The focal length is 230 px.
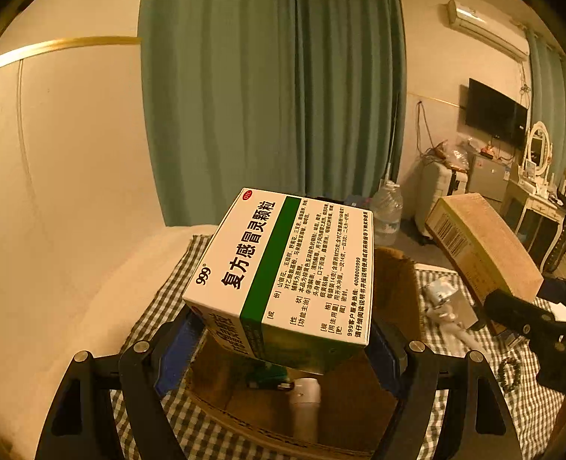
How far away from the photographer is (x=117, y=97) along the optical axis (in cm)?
34.4

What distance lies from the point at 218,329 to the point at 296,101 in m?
1.969

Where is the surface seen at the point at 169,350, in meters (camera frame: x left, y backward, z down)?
(0.042, -0.070, 0.045)

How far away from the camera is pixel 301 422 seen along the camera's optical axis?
211mm

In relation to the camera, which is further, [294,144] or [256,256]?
[294,144]

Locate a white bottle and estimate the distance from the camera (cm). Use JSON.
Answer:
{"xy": [305, 398], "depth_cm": 23.0}

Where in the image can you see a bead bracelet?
[509,372]

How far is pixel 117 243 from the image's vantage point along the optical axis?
0.444m

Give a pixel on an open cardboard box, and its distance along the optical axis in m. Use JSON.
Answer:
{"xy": [393, 282], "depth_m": 0.321}

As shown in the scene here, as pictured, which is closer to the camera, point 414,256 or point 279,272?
point 279,272

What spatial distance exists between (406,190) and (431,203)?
1.329ft

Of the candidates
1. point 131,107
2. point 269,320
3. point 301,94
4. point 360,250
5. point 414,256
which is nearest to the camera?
point 269,320

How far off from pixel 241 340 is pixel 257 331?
0.81 inches

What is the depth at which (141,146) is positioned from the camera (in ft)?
1.514

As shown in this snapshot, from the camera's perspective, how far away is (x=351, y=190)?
2.047 metres

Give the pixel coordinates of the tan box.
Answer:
[481, 249]

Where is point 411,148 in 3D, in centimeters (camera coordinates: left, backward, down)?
(-107.6, -162.4, -68.7)

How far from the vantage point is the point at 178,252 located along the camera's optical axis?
0.513 meters

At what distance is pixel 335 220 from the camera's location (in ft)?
0.356

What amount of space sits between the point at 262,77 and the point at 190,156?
29.72 inches

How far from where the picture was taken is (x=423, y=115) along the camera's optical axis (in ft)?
4.756
